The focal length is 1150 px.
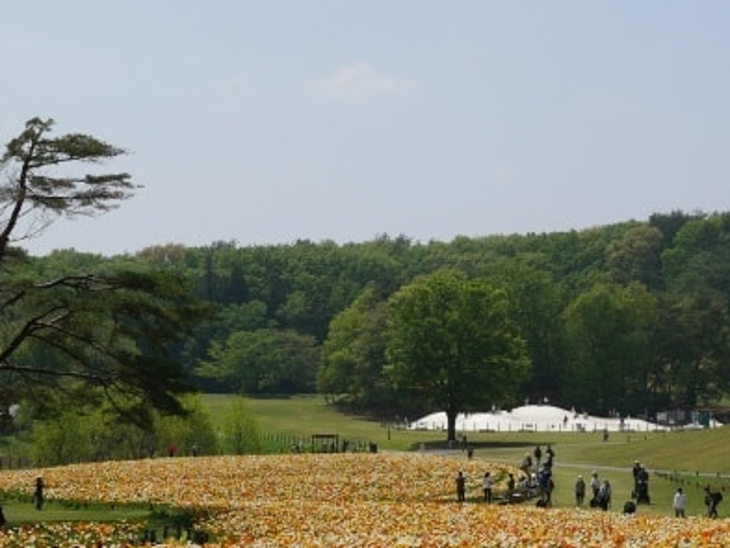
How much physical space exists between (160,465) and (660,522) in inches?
1538

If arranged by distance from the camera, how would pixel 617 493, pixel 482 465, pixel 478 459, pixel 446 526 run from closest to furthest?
pixel 446 526
pixel 617 493
pixel 482 465
pixel 478 459

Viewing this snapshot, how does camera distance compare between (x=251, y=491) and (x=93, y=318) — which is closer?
(x=93, y=318)

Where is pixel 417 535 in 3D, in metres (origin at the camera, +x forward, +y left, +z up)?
(21.21, -0.96, -4.79)

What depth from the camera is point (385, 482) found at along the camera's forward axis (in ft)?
168

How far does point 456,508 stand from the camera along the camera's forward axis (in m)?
33.9

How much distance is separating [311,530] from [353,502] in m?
15.0

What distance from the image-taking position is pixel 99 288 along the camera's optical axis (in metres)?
40.2

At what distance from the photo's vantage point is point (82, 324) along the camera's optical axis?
128 ft

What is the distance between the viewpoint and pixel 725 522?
2523cm

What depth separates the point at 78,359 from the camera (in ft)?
128

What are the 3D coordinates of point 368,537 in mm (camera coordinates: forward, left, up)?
(21074, -75, -4787)

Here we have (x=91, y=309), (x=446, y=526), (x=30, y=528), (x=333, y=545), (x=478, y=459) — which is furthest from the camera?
(x=478, y=459)

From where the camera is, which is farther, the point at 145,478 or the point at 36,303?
the point at 145,478

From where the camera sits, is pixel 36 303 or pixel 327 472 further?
pixel 327 472

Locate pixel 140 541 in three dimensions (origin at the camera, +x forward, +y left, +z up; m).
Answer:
(26.12, 5.00, -5.96)

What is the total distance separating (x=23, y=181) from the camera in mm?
39796

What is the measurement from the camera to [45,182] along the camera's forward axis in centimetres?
3979

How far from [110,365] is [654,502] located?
21144 mm

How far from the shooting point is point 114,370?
38.5m

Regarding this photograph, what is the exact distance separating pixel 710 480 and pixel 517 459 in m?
18.2

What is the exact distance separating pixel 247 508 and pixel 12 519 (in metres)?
7.15

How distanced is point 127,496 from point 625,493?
20.4 metres
